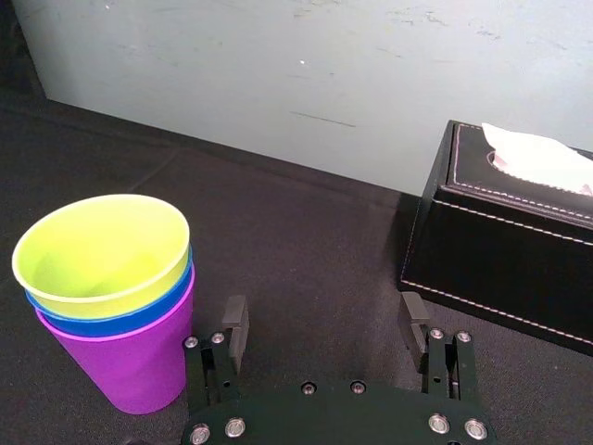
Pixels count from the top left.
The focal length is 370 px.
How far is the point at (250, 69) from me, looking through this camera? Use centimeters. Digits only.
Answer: 64.9
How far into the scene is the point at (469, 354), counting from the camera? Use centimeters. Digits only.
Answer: 14.9
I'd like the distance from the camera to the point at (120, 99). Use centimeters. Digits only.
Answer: 79.7
